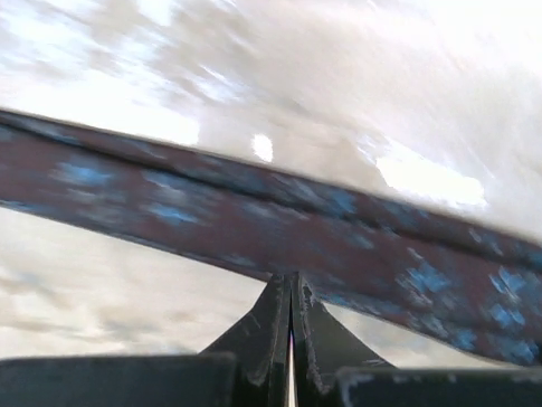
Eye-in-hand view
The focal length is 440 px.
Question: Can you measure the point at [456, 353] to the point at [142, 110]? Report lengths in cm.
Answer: 18.4 centimeters

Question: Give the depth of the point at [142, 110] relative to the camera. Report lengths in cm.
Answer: 18.6 centimeters

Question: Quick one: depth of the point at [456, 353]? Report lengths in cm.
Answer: 20.8 centimeters

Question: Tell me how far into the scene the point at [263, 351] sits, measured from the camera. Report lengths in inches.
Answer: 3.3 inches

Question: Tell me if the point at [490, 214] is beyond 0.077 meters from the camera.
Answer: yes

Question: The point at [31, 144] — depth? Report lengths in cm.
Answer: 19.7 centimeters

